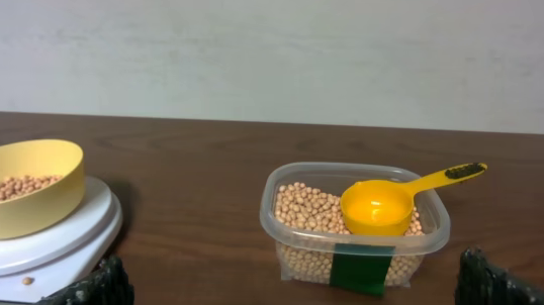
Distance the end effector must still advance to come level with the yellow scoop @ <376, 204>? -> 0.187 metres
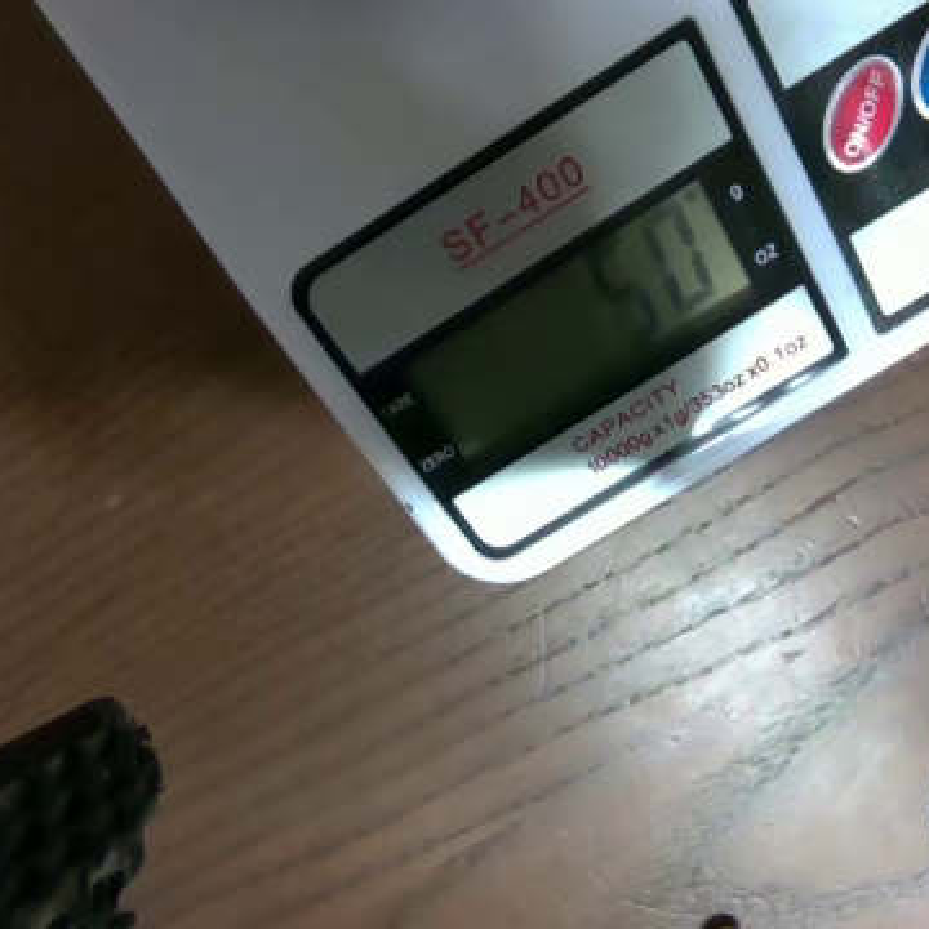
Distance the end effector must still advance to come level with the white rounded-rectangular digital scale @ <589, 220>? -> 0.055 metres
